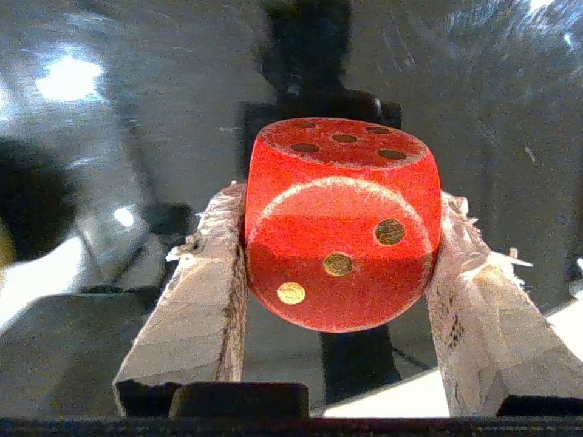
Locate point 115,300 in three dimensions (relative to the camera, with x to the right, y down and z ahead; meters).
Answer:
(-0.083, 0.039, 0.185)

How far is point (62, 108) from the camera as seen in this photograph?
5.94 inches

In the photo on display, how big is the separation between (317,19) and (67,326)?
0.588ft

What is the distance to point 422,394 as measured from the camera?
8.14 inches

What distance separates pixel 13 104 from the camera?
0.151m

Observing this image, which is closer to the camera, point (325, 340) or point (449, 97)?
point (449, 97)

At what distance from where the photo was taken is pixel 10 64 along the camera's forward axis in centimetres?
14.5

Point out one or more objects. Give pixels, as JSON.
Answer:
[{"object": "red die", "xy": [340, 224]}]

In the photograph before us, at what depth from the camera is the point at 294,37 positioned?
0.138 m

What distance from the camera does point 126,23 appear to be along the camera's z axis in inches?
5.42

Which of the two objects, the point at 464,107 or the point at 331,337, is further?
the point at 331,337

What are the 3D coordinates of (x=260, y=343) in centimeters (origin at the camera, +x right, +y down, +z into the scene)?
(-1.5, 6.1, 19.1)

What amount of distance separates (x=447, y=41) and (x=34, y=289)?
206 mm

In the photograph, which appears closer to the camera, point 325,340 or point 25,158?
point 25,158

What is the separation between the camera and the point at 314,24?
0.447 ft

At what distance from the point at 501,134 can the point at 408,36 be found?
0.172ft

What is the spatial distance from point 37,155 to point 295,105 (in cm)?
10.6

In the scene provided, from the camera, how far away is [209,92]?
5.76 inches
